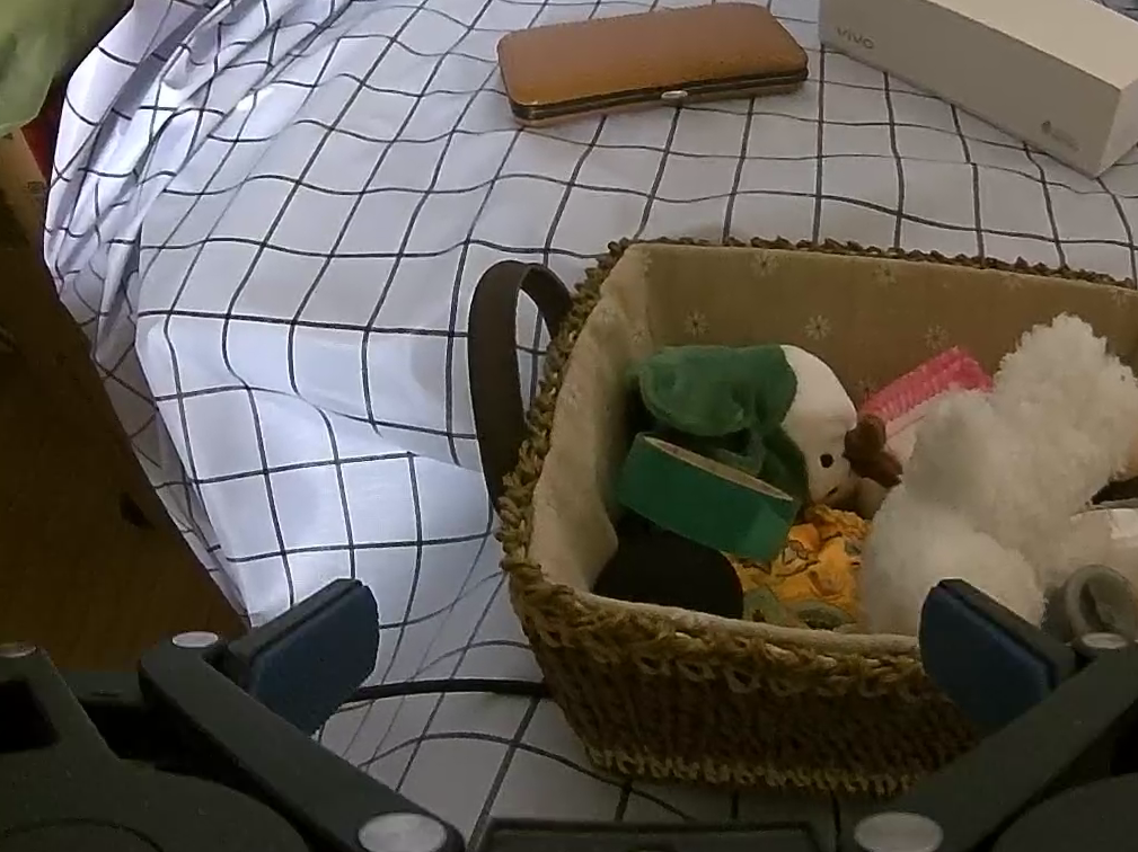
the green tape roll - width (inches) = 0.8
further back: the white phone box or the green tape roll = white phone box
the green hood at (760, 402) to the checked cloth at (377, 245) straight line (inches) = 7.3
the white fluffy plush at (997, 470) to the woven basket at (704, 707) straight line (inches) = 3.6
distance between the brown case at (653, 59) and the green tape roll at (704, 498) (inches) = 10.3
